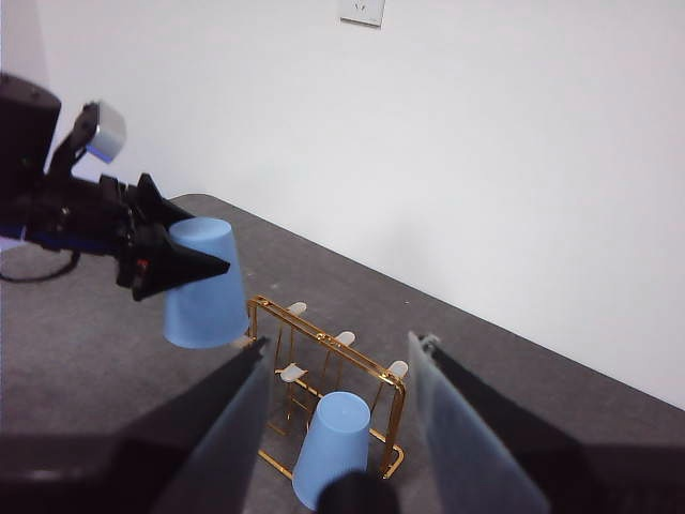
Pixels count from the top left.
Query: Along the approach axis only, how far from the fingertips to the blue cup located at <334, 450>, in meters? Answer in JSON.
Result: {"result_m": 0.261}
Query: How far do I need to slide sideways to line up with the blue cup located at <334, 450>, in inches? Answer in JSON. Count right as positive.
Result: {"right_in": -0.6}
